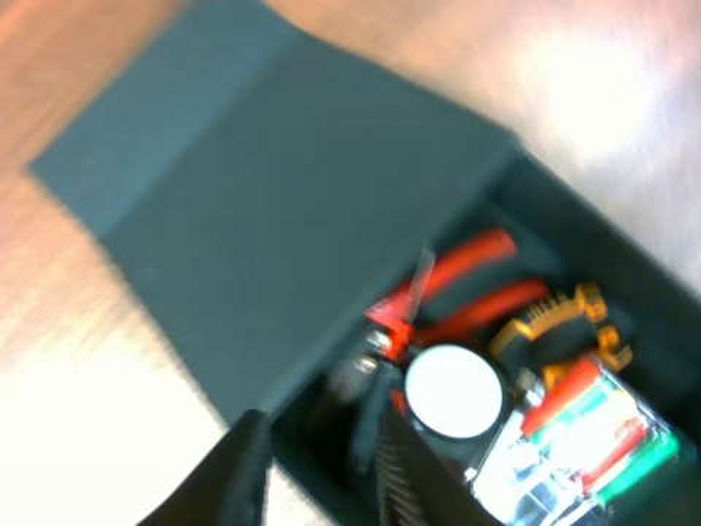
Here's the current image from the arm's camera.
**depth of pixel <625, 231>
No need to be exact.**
0.31 metres.

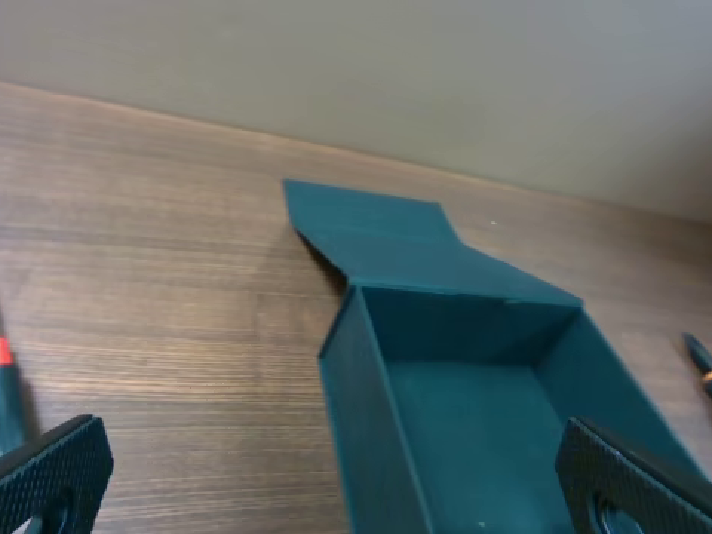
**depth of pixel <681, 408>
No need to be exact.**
0.46 metres.

